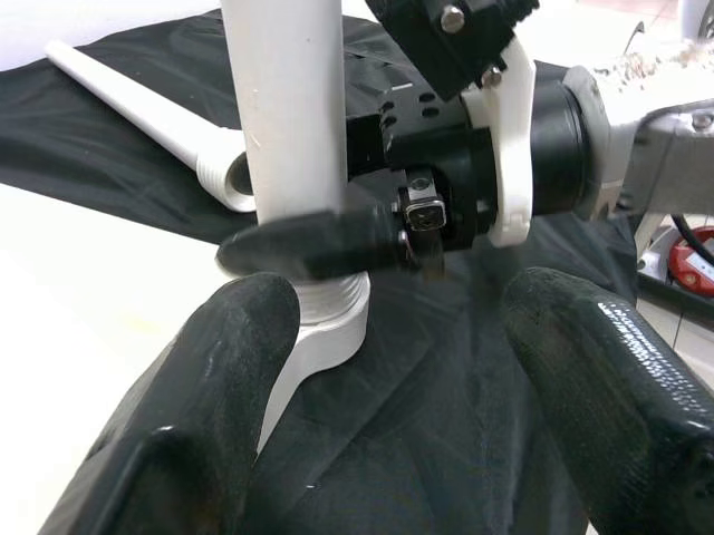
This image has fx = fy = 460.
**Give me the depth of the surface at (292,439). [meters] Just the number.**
0.184

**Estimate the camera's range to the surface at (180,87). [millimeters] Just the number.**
413

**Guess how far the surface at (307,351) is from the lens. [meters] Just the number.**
0.194

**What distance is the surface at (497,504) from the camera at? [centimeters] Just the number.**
16.9

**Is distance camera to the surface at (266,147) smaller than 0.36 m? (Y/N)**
Y

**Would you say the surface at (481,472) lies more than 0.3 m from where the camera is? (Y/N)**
N

